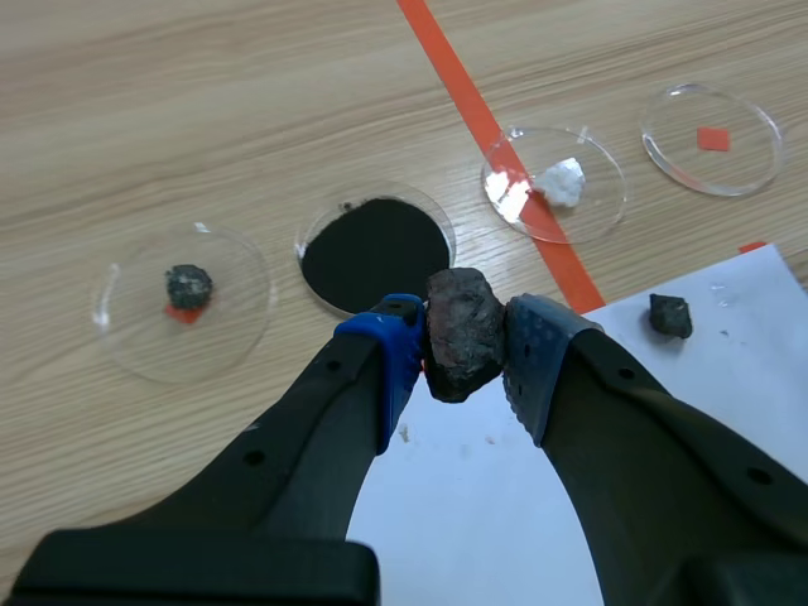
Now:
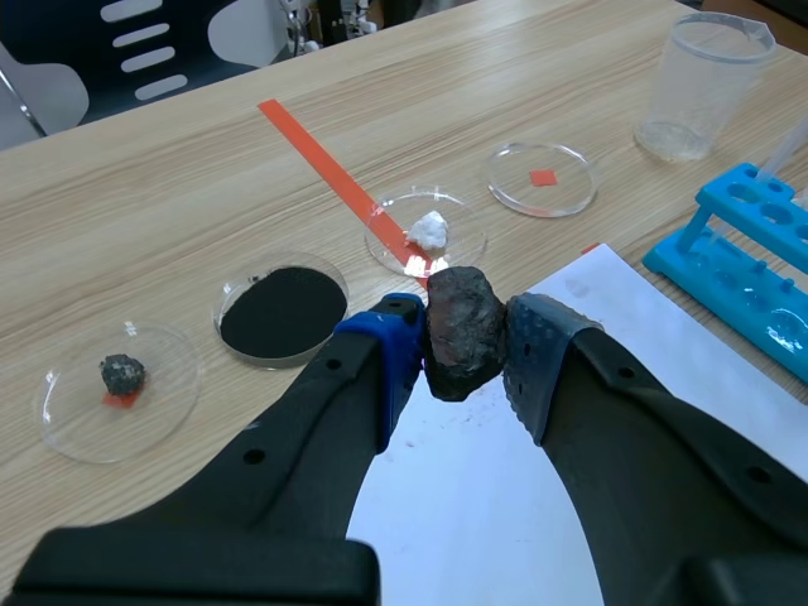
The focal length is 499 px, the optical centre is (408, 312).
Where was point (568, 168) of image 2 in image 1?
[749, 132]
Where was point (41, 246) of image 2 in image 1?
[116, 107]
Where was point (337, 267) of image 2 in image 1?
[444, 206]
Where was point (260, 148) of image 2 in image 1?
[376, 29]
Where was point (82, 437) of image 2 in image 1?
[139, 346]
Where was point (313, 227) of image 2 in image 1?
[423, 147]
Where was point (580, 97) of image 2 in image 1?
[788, 32]
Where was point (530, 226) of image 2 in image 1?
[684, 201]
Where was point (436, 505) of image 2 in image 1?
[506, 519]
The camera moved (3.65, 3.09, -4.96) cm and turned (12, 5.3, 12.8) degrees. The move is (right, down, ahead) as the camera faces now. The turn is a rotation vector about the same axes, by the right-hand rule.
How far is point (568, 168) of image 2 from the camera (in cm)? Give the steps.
Same point in image 1: (749, 132)
Lens distortion: small
Corrected for the turn = (749, 132) rotated by (-12, -5.3, -12.8) degrees = (636, 191)
Parallax in x = 636 - 568 = 68 px
Pixels from centre = 636 - 408 = 228 px
Depth = (focal length × move right - pixels from centre × move ahead) / parallax = (499 × 3.65 - 228 × (-4.96)) / 68 = (1821.35 - (-1130.88)) / 68 = 2952.23 / 68 = 43.4 cm
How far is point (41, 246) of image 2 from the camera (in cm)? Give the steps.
Same point in image 1: (116, 107)
Lens distortion: small
Corrected for the turn = (116, 107) rotated by (-12, -5.3, -12.8) degrees = (39, 285)
Parallax in y = 285 - 246 = 39 px
Pixels from centre = 285 - 312 = -27 px
Depth = (focal length × move down - pixels from centre × move ahead) / parallax = (499 × 3.09 - (-27) × (-4.96)) / 39 = (1541.91 - 133.92) / 39 = 1407.99 / 39 = 36.1 cm
